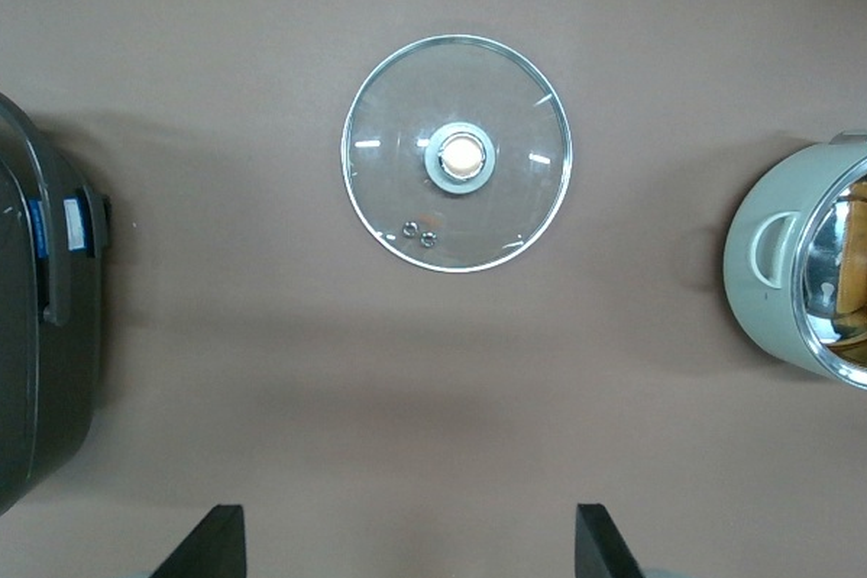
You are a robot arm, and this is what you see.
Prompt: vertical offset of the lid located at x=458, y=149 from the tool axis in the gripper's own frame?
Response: Up: 180 millimeters.

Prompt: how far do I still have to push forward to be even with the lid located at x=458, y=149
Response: Approximately 410 millimeters.

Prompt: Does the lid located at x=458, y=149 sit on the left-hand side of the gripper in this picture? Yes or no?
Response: No.

